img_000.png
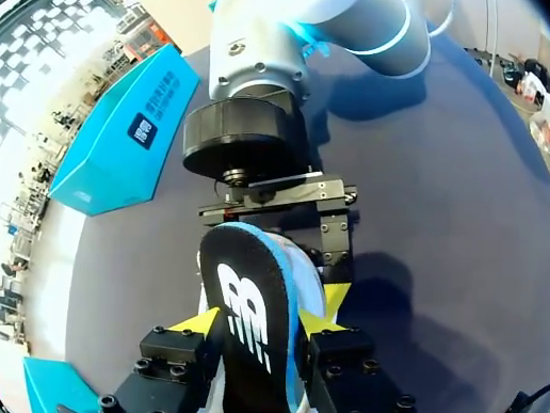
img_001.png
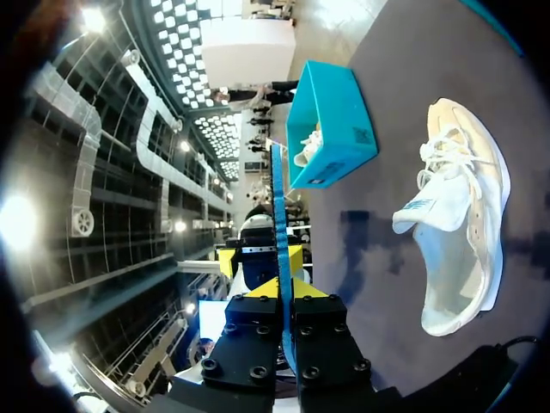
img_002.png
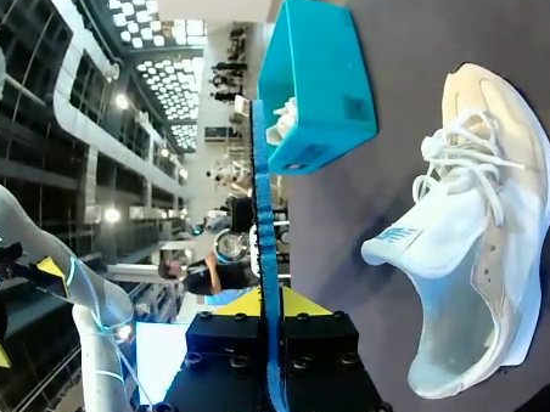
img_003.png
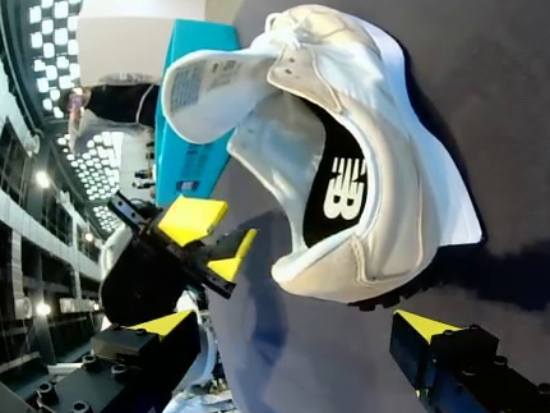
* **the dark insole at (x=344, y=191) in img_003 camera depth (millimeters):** 159
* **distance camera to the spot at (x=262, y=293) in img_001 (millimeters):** 92
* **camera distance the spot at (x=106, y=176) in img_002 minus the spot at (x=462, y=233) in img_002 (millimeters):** 6087
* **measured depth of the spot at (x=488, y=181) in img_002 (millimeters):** 119
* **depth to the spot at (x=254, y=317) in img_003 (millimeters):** 477
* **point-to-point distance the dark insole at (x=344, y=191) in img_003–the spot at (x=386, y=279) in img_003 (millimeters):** 61
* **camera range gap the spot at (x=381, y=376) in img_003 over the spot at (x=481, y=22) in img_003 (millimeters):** 98
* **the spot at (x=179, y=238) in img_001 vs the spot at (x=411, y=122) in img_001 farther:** spot at (x=179, y=238) in img_001
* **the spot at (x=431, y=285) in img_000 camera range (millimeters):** 158
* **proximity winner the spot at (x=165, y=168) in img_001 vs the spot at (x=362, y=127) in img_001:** spot at (x=362, y=127) in img_001
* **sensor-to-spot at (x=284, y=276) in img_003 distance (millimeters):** 119
